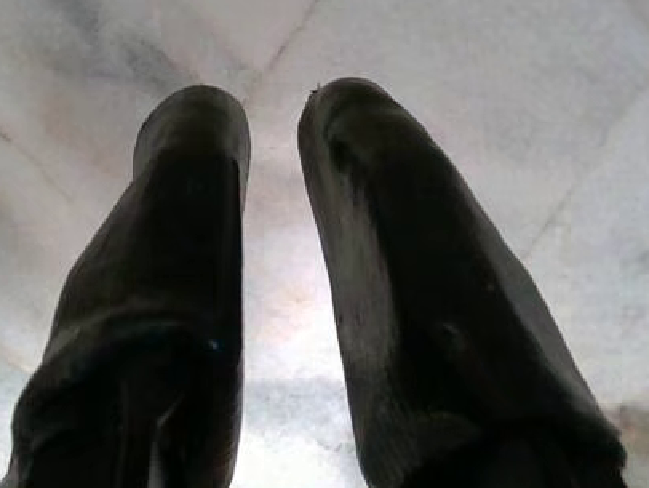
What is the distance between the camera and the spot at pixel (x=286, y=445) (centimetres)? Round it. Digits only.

70

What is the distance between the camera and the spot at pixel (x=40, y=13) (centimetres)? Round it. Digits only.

62

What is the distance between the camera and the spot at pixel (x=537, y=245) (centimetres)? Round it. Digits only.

71

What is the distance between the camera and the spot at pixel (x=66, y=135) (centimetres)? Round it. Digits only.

63

